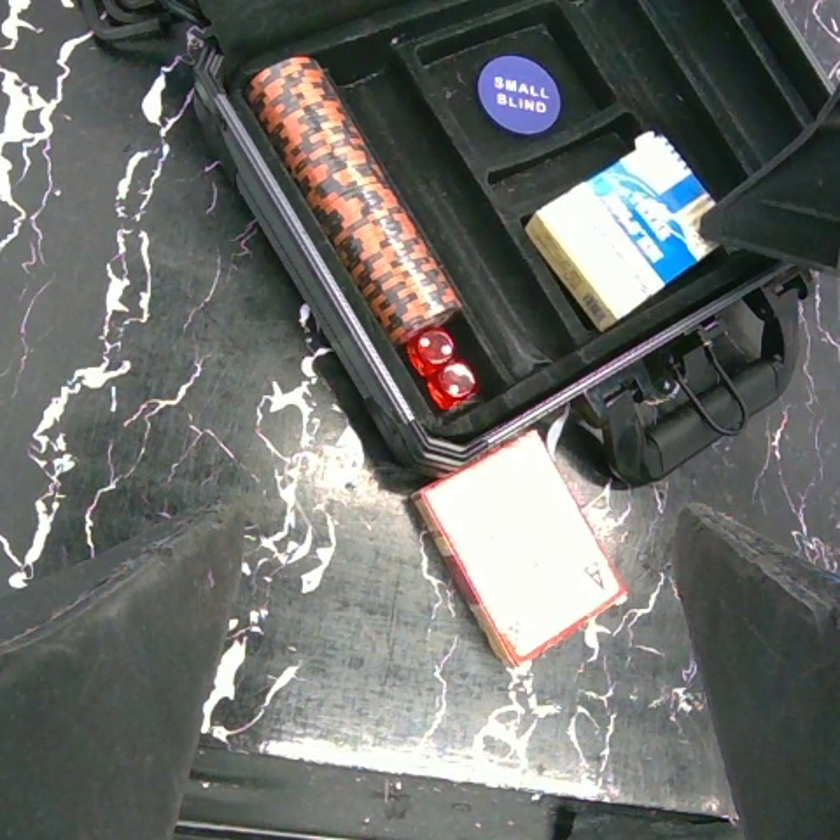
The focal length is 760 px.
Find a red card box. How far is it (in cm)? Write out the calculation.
Location: (524, 545)
Opposite edges: (459, 584), (583, 514)
Size in the image = √((583 - 459)² + (584 - 514)²) = 142 px
Real size ≈ 6.8 cm
Depth = focal length × real size / size in the image = 760 × 6.8 / 142 = 36.4 cm
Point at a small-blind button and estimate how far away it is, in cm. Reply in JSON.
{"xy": [517, 93], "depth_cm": 40.7}
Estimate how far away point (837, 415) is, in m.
0.44
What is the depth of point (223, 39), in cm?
31.7
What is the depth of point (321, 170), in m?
0.33
